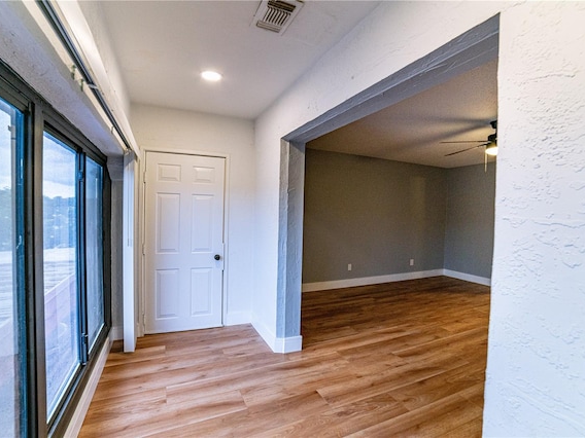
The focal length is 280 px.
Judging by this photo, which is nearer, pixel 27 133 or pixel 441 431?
pixel 27 133

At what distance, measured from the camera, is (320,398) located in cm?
208

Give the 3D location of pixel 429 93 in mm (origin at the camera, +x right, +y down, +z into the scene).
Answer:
(1202, -1100, 2424)

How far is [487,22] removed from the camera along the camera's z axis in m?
0.95

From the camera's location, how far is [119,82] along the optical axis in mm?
2198

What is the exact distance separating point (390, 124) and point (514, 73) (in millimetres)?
2609

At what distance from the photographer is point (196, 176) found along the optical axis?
3.22m

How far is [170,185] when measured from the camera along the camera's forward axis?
314cm

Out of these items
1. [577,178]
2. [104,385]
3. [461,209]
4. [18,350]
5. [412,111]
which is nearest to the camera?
[577,178]

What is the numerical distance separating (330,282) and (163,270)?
9.70ft

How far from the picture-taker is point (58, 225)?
171cm

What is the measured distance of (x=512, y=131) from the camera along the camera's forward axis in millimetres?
858

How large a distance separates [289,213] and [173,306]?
5.71 ft

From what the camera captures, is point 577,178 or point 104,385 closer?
point 577,178

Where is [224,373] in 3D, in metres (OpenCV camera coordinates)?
(-0.58, 1.31, 2.40)

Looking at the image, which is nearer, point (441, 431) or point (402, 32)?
point (402, 32)

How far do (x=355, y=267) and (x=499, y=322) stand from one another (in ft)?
14.9

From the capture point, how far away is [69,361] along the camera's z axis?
6.27 feet

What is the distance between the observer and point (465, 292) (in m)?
4.98

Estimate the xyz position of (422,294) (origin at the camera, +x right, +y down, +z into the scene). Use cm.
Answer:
(227, 132, 484)

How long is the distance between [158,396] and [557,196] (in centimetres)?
257

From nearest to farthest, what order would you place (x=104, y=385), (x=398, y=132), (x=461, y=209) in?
(x=104, y=385), (x=398, y=132), (x=461, y=209)

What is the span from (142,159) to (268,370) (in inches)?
96.1
